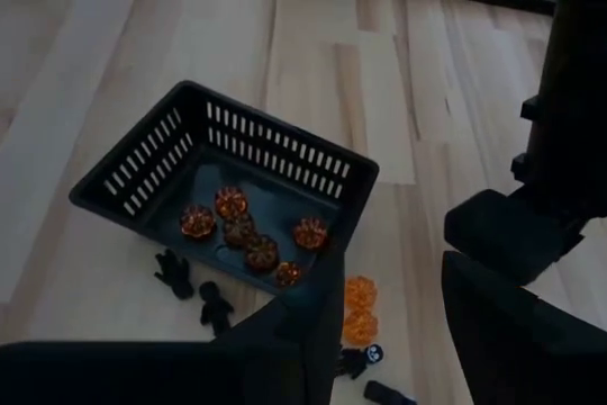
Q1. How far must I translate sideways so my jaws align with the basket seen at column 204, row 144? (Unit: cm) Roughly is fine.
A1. Something like 13 cm left.

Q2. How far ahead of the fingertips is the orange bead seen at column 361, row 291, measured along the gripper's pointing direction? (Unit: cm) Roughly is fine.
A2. 13 cm or so.

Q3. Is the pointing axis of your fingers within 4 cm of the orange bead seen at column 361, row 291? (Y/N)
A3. N

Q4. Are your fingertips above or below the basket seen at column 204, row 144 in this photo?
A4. The fingertips appear below the basket seen at column 204, row 144 in the photo.

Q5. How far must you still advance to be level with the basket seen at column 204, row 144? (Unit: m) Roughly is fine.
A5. 0.19 m in the pointing direction.

